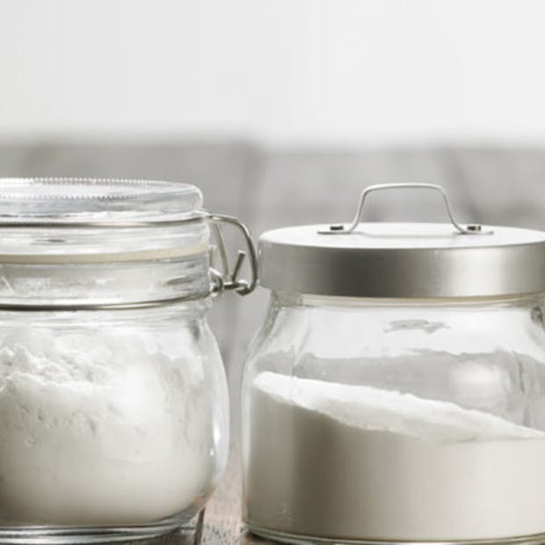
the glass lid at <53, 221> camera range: 64.4 cm
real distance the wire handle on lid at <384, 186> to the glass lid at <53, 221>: 9.3 cm
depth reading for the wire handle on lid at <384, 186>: 65.6 cm
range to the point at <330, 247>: 64.5 cm
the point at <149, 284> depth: 65.9 cm
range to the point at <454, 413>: 64.0 cm
